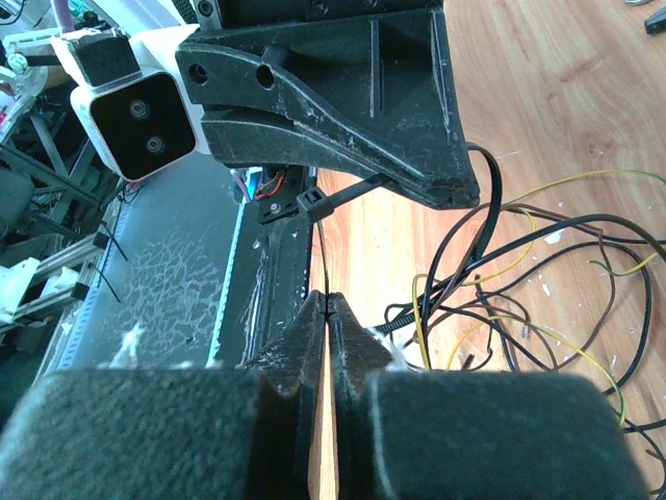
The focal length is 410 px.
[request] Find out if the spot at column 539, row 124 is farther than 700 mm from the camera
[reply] no
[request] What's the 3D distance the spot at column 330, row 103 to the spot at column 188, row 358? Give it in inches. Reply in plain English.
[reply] The vector from the spot at column 330, row 103 to the spot at column 188, row 358 has a length of 16.6 in.
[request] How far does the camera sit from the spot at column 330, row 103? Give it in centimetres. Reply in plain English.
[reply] In this image, the depth of the spot at column 330, row 103 is roughly 13.0 cm.
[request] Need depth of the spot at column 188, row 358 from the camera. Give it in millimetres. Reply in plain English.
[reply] The distance from the camera to the spot at column 188, row 358 is 475 mm.
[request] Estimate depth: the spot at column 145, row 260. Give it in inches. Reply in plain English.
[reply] Along the camera's viewing axis, the spot at column 145, row 260 is 26.1 in out.
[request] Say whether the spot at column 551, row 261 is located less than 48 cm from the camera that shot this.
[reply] yes
